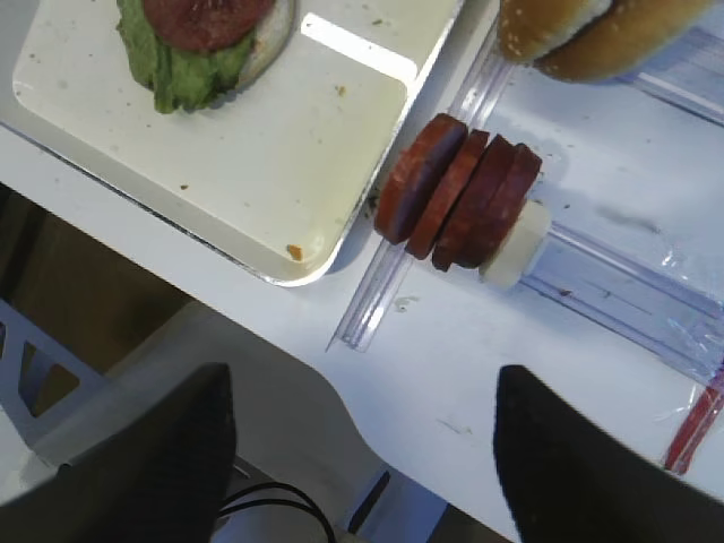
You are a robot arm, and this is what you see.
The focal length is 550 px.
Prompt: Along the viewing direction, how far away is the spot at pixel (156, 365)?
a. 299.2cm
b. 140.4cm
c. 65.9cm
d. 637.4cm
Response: c

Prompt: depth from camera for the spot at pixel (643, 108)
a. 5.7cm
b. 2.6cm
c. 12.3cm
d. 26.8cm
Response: d

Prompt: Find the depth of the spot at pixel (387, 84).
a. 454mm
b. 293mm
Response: b

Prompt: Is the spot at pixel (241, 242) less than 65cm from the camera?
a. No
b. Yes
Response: b

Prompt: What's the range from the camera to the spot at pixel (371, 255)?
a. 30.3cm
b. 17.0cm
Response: a

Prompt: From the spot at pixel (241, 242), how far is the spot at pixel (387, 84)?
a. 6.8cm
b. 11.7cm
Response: b

